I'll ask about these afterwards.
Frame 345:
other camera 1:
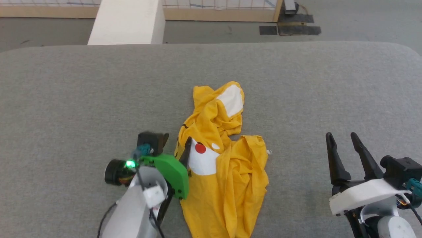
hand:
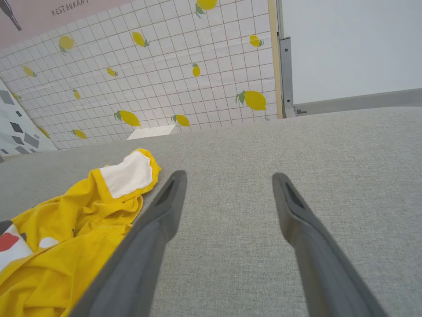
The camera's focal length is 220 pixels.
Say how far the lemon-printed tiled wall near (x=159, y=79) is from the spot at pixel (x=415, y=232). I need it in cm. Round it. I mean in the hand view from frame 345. That's roughly 89 centimetres.
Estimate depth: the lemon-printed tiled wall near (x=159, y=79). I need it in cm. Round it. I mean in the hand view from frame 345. The camera is 88 centimetres from the lemon-printed tiled wall near (x=159, y=79).
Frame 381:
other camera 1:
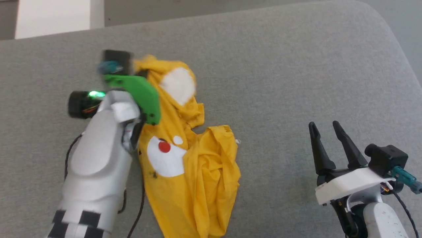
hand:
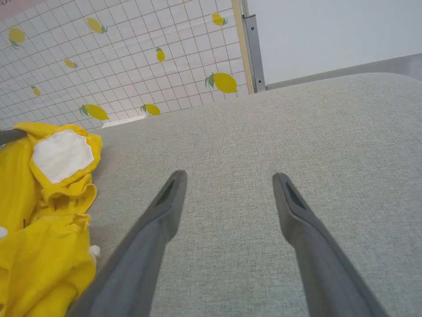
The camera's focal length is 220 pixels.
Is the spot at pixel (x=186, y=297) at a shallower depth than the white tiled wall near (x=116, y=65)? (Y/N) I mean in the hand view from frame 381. Y
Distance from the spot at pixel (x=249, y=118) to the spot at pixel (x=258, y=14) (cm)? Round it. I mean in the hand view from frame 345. I'd say 36 centimetres.
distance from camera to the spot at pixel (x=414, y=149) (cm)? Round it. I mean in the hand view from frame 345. 25 centimetres or so.
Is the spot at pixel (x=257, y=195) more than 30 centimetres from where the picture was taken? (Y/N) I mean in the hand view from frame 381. N
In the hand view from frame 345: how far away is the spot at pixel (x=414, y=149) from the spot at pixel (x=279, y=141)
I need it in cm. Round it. It comes to 17 centimetres.
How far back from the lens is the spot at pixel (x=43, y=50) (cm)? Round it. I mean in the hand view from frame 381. It's about 81 centimetres away.
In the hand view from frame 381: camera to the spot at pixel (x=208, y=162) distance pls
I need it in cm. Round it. I'd estimate 25 centimetres.
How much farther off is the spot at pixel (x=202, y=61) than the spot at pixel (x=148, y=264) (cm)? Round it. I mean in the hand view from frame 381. The spot at pixel (x=202, y=61) sits 73 centimetres further back.
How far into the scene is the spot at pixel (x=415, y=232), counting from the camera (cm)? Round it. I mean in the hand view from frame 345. Approximately 17 centimetres.
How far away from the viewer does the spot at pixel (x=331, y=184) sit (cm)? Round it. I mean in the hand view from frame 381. Estimated at 19 centimetres.
